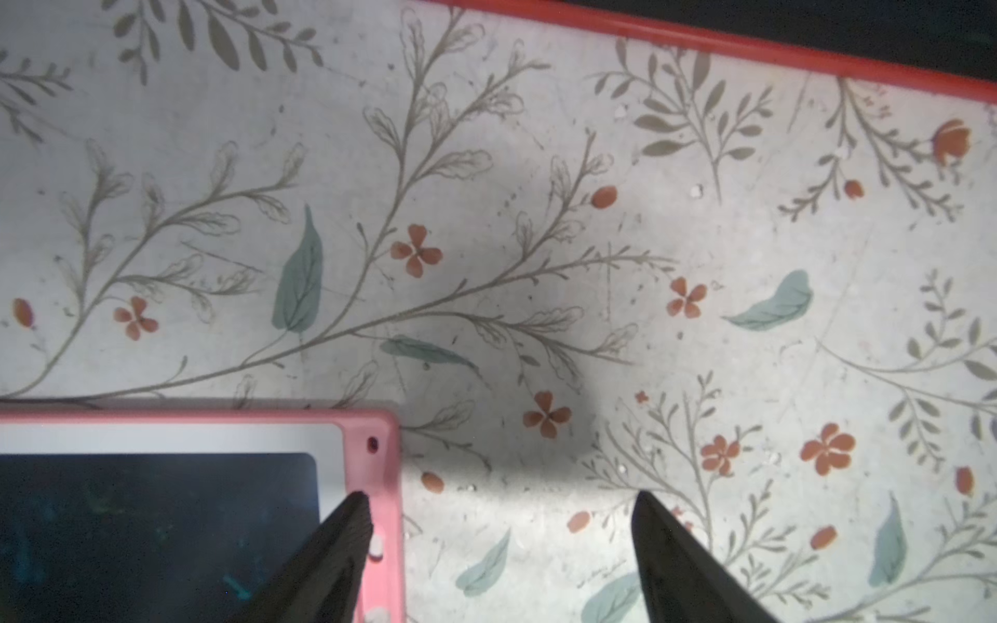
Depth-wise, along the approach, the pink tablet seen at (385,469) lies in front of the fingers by 1.2 centimetres.
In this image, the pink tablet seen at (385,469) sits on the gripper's left.
